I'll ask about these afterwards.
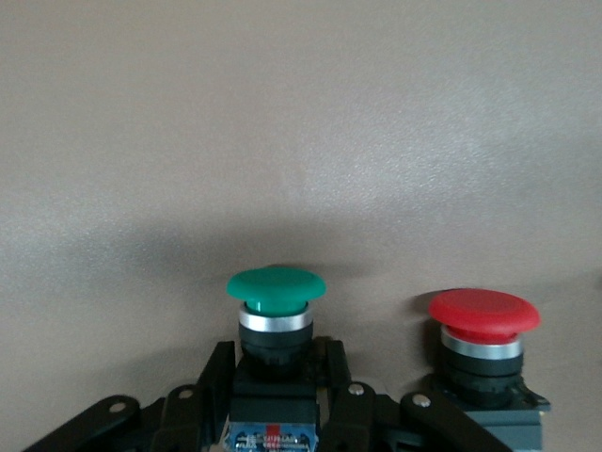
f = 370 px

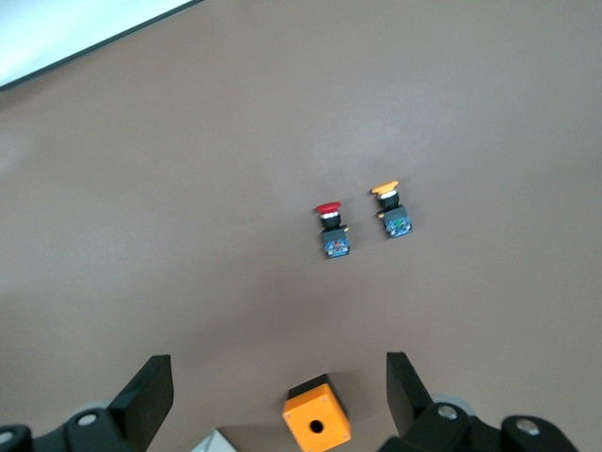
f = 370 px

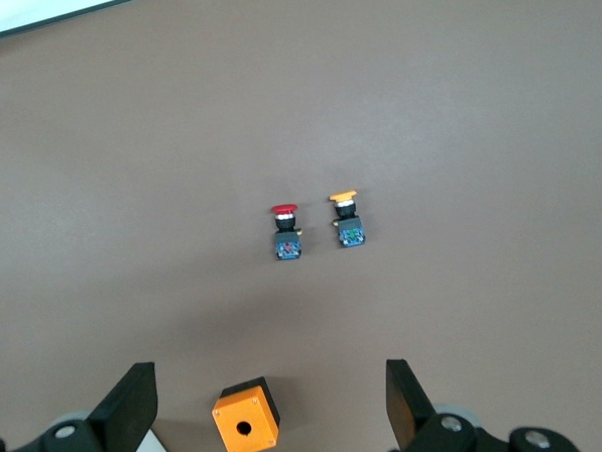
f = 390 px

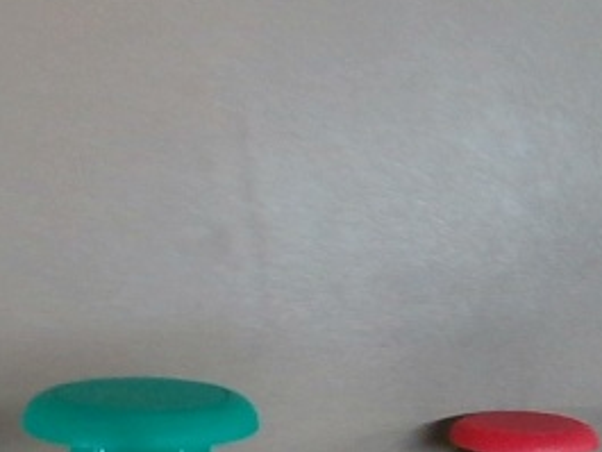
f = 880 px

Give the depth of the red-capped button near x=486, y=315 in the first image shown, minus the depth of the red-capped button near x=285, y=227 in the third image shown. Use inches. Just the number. -16.9
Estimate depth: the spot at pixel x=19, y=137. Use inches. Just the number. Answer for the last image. 9.8
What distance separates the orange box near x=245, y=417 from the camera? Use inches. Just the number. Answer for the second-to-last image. 21.6
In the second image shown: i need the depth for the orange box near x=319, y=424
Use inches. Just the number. 20.9
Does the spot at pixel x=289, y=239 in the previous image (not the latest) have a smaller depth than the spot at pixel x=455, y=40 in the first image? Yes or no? No.
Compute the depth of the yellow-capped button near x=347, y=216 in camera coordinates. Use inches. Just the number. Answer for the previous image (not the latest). 21.9
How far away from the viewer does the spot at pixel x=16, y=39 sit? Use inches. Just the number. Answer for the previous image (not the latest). 22.8
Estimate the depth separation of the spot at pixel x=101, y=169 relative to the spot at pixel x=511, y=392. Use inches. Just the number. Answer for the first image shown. 1.1
